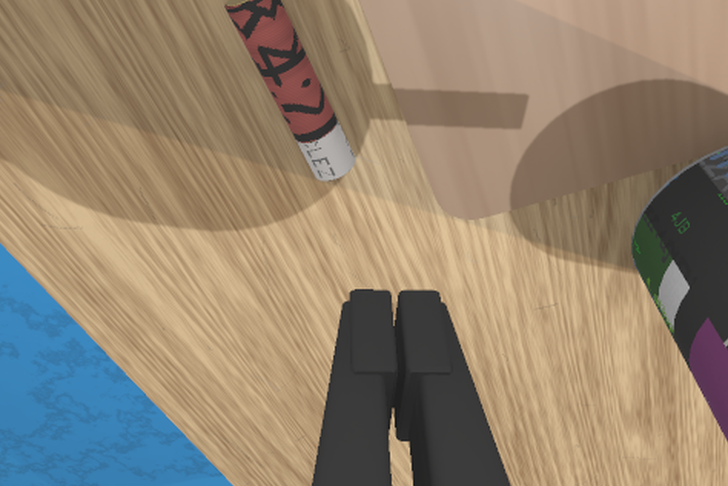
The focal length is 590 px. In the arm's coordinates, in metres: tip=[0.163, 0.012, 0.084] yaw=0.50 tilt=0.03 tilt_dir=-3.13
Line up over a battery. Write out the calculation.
Battery: at (291, 79)
Spot straight below the gripper: (380, 139)
Offset right in the picture ≈ -0.020 m
Offset up in the picture ≈ 0.020 m
Picture right, in the arm's axes = (cos(yaw), sin(yaw)) = (cos(0.50), sin(0.50)) = (0.878, 0.479)
Picture up, in the arm's axes = (-sin(yaw), cos(yaw)) = (-0.479, 0.878)
Move = offset right × picture right + offset up × picture up = -0.020 × (0.878, 0.479) + 0.020 × (-0.479, 0.878) = (-0.027, 0.008) m
New position = tip + move = (0.163, 0.012) + (-0.027, 0.008) = (0.136, 0.020) m
Length of the move = √((-0.027)² + 0.008²) = 0.028 m
Already lined up (within 0.02 m)? 0.028 ≥ 0.02, so no
